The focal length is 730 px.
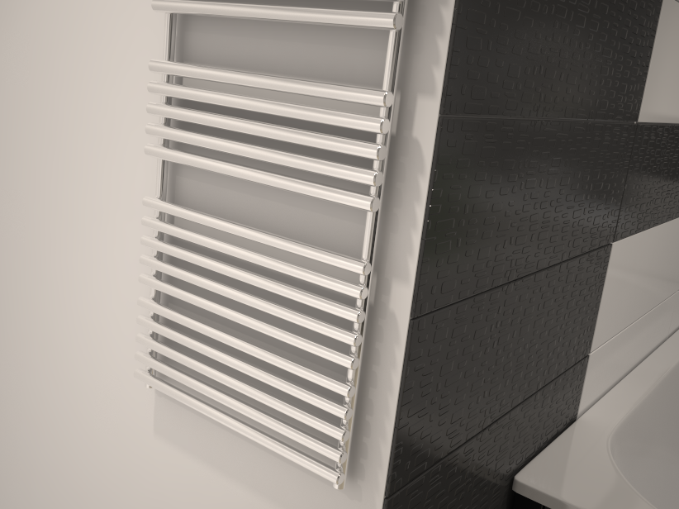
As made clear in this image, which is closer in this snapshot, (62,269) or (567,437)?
(62,269)

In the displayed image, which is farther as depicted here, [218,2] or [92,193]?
[92,193]

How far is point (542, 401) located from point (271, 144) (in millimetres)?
849

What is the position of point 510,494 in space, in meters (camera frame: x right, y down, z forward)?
(0.36, 0.51, 1.55)

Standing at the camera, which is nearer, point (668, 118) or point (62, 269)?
point (62, 269)

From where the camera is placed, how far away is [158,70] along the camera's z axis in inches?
46.8

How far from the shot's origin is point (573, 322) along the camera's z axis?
1614mm

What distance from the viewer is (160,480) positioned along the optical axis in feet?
4.63

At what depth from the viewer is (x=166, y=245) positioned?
1.24 m

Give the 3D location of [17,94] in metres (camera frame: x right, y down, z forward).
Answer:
(-0.68, -0.34, 1.54)

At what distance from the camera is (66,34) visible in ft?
4.62

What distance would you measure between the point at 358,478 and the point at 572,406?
85 centimetres

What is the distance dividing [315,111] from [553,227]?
0.59m

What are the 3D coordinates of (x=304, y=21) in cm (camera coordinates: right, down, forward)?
(-5, -32, 100)

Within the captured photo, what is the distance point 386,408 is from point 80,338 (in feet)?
2.48

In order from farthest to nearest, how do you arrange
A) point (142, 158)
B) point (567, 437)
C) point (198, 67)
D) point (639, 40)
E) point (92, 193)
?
point (567, 437) > point (639, 40) > point (92, 193) > point (142, 158) > point (198, 67)

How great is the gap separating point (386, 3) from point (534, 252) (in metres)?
0.56

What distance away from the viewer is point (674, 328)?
2596 millimetres

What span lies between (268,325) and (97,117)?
57 centimetres

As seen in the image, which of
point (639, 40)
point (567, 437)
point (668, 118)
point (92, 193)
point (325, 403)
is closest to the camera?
point (325, 403)

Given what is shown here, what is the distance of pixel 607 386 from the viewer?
6.57ft

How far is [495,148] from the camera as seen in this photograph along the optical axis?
109 centimetres

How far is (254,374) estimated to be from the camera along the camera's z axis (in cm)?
114
